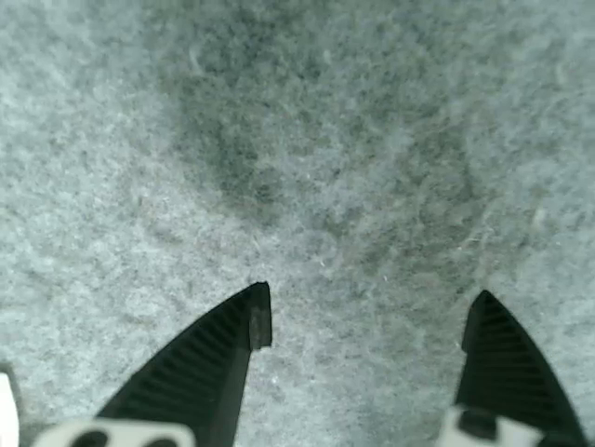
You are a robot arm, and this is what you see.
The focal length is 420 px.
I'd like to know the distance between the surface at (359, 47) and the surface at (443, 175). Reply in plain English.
Somewhere around 4.8 cm.
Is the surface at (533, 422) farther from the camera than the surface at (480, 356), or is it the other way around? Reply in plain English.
The surface at (480, 356) sits farther back.
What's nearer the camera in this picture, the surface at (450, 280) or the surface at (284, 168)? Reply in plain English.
I'd say the surface at (284, 168).
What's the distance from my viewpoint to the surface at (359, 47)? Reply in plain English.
Depth: 10.5 cm.
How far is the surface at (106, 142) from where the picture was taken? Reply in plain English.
11.4 cm.
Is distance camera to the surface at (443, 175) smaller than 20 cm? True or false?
True
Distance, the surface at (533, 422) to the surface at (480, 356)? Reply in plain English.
2.2 cm or so.
